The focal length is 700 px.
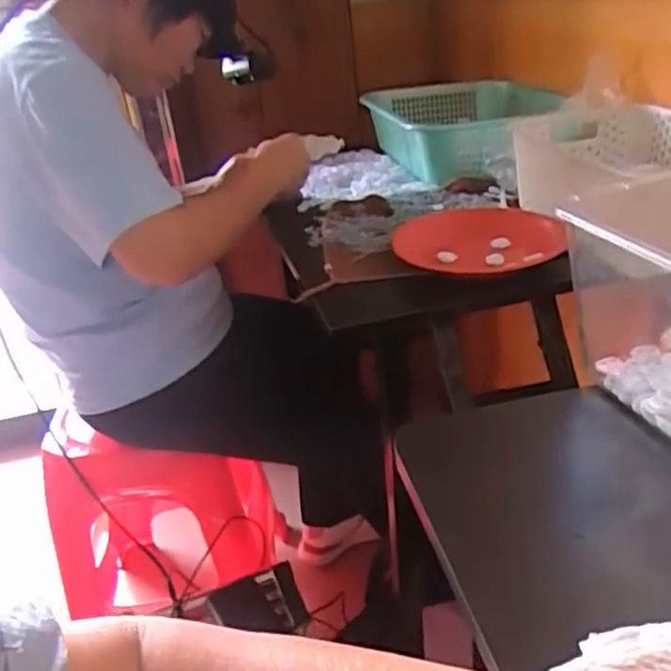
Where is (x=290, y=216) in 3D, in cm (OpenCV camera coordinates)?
(-6.3, -16.7, 97.9)

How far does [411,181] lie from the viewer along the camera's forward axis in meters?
1.066

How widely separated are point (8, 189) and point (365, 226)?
42.2 centimetres

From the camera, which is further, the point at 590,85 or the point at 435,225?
the point at 590,85

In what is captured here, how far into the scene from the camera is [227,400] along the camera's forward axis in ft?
3.043

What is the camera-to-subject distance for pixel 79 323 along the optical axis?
0.858 m

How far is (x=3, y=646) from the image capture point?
0.259 metres

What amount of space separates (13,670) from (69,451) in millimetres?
802

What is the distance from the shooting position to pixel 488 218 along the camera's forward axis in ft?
2.794

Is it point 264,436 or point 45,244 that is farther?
point 264,436

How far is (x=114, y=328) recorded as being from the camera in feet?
2.848

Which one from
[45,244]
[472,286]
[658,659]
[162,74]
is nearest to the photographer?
[658,659]

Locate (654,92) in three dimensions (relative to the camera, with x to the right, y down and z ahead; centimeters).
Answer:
(43.9, -33.5, 96.1)

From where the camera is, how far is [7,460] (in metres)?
1.801

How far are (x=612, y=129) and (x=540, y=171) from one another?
0.475 ft

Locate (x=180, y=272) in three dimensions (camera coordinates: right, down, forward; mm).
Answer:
(-177, -73, 800)

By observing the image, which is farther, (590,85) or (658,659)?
(590,85)

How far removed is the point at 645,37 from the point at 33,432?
1619 millimetres

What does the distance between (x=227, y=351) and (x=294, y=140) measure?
293mm

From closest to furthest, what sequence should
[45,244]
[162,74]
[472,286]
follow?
[472,286] < [45,244] < [162,74]

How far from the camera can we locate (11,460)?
179.9 cm

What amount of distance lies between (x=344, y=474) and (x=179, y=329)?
1.027ft

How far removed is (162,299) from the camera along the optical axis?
86.0cm
